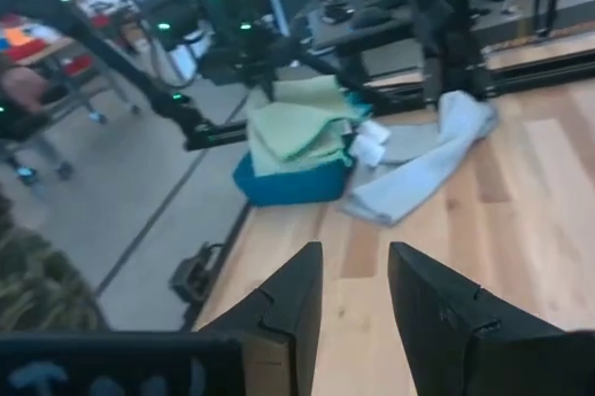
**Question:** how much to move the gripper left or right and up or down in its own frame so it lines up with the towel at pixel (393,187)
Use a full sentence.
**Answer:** The in-plane displacement from the gripper axis to the towel at pixel (393,187) amounts to 9.6 cm to the right and 12.8 cm down.

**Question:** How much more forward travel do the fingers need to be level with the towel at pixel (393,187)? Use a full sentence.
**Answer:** The remaining forward travel before the fingers are even with the towel at pixel (393,187) is 41.1 cm.

